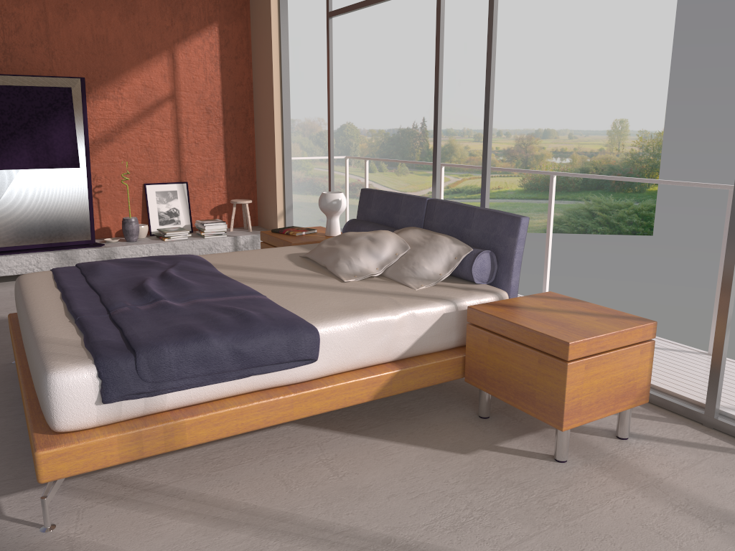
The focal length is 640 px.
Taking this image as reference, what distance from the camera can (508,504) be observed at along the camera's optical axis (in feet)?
7.94

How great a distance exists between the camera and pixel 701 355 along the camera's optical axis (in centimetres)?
380

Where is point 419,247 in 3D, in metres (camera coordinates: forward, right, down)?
(3.62, 0.30, -0.16)

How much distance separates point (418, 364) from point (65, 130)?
4.54 meters

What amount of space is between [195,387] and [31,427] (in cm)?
61

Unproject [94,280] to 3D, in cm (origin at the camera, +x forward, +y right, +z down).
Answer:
(343, -147, 3)

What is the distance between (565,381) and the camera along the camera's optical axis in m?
2.57

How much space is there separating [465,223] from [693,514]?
193 centimetres

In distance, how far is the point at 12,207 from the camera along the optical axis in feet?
18.9

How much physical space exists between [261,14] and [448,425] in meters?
5.26

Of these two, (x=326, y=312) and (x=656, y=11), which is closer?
(x=326, y=312)

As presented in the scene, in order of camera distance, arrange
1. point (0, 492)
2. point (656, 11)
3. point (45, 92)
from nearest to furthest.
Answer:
point (0, 492)
point (45, 92)
point (656, 11)

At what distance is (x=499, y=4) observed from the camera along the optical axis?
21731mm

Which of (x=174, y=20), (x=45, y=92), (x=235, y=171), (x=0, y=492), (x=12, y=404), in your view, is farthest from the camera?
(x=235, y=171)

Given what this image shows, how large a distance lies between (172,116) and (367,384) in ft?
16.1

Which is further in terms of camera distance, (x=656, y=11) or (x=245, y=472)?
(x=656, y=11)

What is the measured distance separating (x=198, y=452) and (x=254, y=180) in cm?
497

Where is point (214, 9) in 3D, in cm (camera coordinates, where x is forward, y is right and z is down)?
(677, -162, -283)

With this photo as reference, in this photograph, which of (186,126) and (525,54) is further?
(525,54)

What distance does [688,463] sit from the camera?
2.72 meters

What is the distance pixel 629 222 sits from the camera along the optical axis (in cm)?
2271

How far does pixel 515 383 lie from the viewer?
2824 mm

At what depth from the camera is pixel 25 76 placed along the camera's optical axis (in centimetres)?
568
